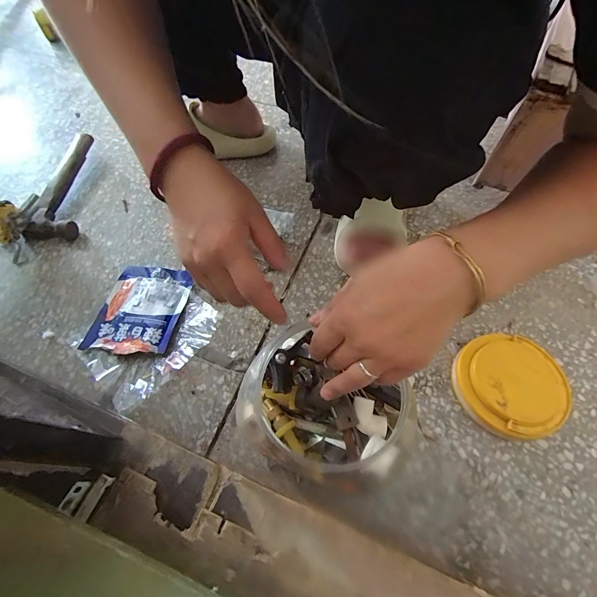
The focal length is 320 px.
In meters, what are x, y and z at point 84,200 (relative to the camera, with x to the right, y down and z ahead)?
(-0.368, -0.169, 0.552)

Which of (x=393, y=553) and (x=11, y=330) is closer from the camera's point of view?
(x=393, y=553)

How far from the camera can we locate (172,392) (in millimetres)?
385

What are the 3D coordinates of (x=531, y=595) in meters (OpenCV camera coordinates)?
(0.213, 0.272, 0.294)

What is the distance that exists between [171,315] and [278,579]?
0.313 m

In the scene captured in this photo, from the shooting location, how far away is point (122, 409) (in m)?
0.360

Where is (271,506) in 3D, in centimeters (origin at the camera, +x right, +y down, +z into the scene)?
(-1.9, 14.7, 22.7)

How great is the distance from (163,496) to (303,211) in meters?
0.434

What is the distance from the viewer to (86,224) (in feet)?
1.706

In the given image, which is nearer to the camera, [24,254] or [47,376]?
[47,376]

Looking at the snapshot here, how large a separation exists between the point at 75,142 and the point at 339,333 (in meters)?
0.626

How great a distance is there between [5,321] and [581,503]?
0.715 m

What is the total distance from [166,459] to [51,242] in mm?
442

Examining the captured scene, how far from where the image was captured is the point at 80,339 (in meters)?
0.416

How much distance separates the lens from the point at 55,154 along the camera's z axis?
61.7cm

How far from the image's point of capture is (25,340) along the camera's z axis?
1.382ft

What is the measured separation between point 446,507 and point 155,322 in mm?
395

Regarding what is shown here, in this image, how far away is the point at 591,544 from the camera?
0.310 meters

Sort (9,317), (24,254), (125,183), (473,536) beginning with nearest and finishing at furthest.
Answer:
(473,536) → (9,317) → (24,254) → (125,183)

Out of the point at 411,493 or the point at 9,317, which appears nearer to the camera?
the point at 411,493

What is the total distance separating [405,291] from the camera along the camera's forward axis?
21.1 cm

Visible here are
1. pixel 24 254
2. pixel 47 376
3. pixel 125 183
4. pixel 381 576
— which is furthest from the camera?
pixel 125 183

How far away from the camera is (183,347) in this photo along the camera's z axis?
397 millimetres
